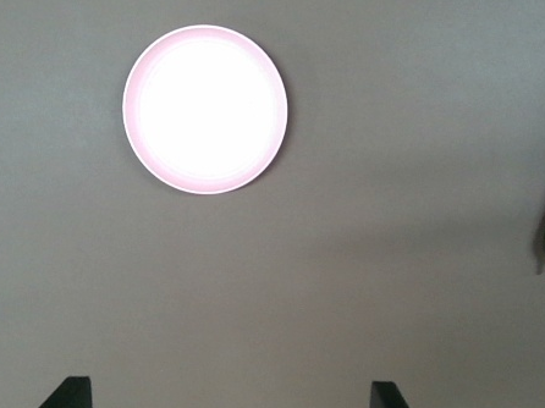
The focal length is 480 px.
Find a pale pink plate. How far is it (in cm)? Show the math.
Position in the image: (204, 103)
Edge pixels: (205, 26), (205, 193)
Apparent size = 193 - 26 = 167 px
Real size ≈ 19.7 cm
Depth = focal length · real size / apparent size = 480 · 19.7 / 167 = 56.6 cm
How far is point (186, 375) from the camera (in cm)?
67.0
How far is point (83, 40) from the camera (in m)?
0.575
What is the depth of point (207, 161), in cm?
59.6
